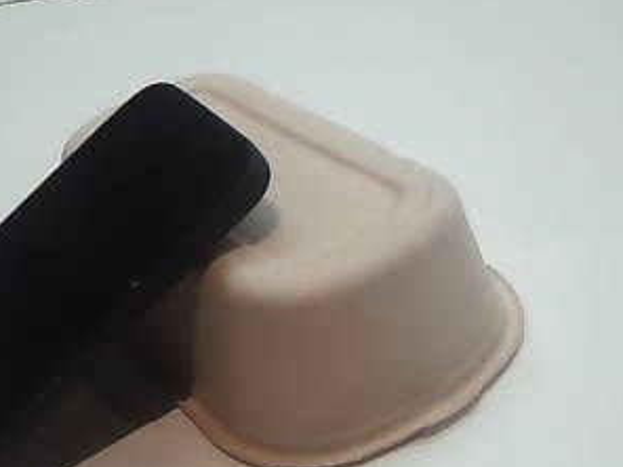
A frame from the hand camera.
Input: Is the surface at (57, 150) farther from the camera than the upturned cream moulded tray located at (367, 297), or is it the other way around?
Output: The surface at (57, 150) lies farther out.
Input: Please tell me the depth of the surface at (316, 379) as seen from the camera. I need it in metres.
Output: 0.271 m.
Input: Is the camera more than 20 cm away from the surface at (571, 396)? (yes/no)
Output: Yes
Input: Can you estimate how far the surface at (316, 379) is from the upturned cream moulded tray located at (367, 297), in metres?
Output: Roughly 0.027 m in a straight line.
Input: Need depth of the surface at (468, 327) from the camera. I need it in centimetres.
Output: Roughly 28.4 cm.
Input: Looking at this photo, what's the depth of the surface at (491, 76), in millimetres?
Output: Roughly 450 mm.
